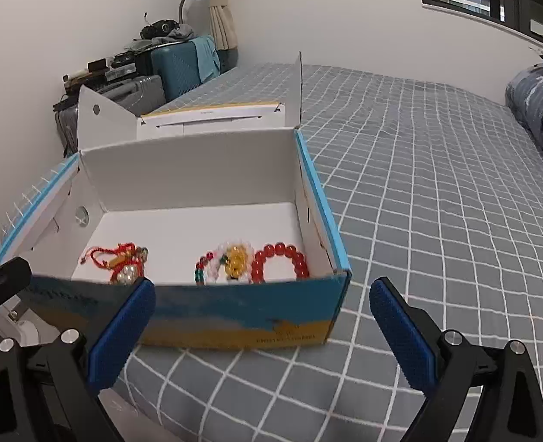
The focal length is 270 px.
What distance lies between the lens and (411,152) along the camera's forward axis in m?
0.55

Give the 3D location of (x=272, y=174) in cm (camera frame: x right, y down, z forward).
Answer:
(0.1, -6.5, 37.0)

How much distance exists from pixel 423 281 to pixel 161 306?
27.6 centimetres

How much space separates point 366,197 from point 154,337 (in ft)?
1.17

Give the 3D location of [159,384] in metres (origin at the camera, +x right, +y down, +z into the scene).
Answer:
(-0.106, 0.159, 0.205)

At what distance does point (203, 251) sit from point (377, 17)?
121.7 centimetres

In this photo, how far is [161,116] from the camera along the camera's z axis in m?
0.54

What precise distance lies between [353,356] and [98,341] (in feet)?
0.72

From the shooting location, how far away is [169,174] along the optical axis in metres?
0.36

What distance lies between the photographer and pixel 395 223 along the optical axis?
0.36 meters

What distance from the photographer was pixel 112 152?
1.077 ft

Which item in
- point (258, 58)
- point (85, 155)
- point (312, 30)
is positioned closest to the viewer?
point (85, 155)

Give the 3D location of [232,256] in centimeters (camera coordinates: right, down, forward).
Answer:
(-4.5, 4.1, 30.7)

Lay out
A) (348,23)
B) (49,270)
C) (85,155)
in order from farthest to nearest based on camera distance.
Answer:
(348,23) → (85,155) → (49,270)

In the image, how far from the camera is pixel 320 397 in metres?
0.19

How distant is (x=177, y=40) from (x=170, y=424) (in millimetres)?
1354

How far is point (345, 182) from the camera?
44.9 cm

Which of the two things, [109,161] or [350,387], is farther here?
[109,161]

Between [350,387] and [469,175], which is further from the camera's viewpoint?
[469,175]

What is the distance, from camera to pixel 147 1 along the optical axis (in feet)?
2.89

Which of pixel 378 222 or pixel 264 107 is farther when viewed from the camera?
pixel 264 107

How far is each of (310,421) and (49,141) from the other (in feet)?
3.96

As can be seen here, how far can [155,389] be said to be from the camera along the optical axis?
0.20 metres
